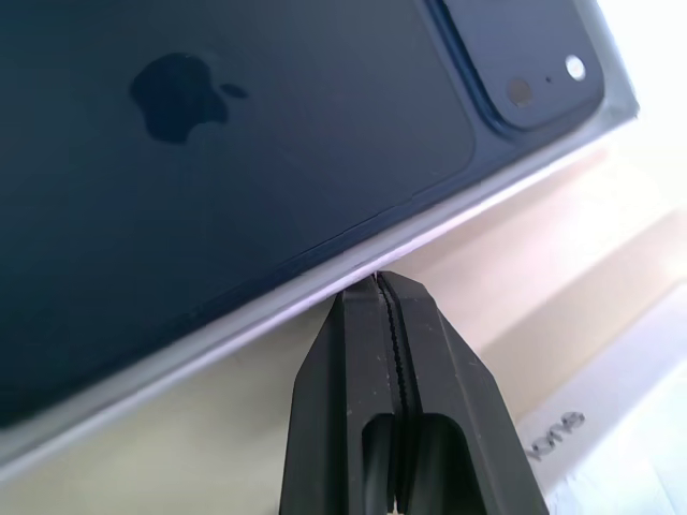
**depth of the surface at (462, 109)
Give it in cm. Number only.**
9.3

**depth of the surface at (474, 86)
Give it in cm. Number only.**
9.0

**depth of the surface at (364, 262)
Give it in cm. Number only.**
8.6

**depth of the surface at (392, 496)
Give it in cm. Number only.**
6.8

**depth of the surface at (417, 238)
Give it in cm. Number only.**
9.1

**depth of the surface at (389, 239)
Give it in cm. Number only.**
9.0

